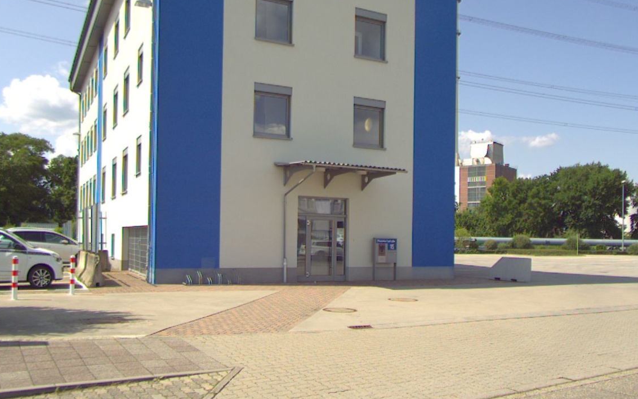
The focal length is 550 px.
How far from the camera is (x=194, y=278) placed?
1601 centimetres

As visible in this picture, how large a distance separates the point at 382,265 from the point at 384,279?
78.3 inches

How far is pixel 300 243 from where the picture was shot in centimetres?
2074

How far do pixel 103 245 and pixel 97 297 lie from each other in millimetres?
10248

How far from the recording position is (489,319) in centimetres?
1021

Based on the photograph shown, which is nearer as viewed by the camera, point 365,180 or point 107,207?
point 365,180

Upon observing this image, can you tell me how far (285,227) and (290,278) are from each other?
1.70 metres

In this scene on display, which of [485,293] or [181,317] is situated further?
[485,293]

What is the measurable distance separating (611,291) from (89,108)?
2786 cm

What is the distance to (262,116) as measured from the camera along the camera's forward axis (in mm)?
20014

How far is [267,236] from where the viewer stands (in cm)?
1786

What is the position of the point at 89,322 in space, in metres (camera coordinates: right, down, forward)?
(-3.43, 1.75, 8.00)

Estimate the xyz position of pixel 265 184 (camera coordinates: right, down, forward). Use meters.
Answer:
(-1.74, -0.47, 17.91)

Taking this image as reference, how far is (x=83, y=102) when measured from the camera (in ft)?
115

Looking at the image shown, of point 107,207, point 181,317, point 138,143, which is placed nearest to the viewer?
point 181,317

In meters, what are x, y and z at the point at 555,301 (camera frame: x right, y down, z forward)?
(5.40, 2.26, 12.96)

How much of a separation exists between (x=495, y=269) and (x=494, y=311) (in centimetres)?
1018

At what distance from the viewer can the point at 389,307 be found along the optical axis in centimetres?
1139

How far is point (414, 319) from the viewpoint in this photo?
33.1 ft

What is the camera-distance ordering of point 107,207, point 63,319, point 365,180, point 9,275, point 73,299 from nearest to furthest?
point 63,319, point 73,299, point 9,275, point 365,180, point 107,207

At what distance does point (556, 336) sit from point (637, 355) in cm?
136

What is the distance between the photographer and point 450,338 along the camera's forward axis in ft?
27.5
